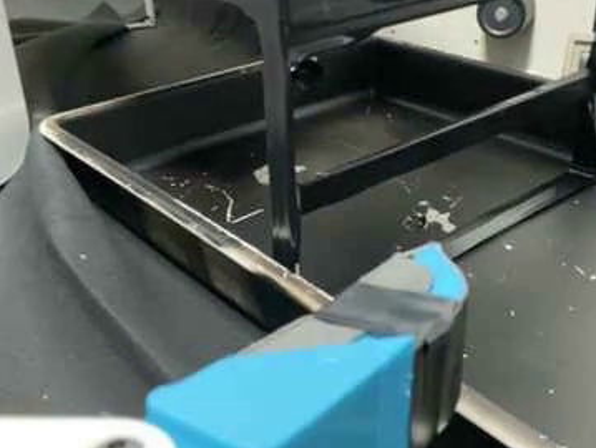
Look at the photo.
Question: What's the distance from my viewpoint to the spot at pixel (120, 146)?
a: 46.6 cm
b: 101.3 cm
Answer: a

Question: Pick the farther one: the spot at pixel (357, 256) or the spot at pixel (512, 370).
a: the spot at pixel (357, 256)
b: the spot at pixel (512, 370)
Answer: a

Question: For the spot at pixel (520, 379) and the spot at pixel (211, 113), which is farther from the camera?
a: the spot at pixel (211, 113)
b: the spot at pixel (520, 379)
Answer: a

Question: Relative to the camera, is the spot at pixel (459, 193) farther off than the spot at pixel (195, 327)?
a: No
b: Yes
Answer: b

